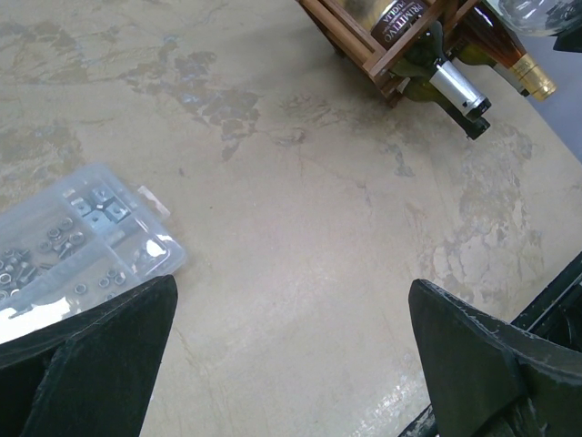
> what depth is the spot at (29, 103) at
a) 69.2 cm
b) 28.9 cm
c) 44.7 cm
c
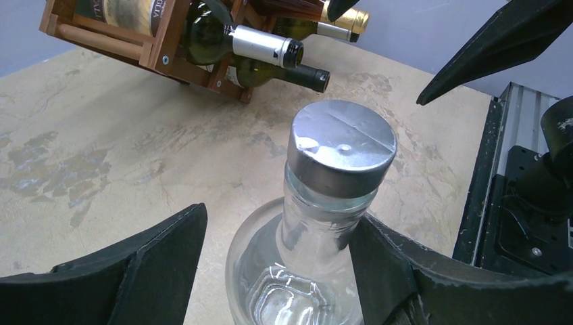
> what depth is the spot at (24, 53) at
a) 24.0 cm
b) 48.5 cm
b
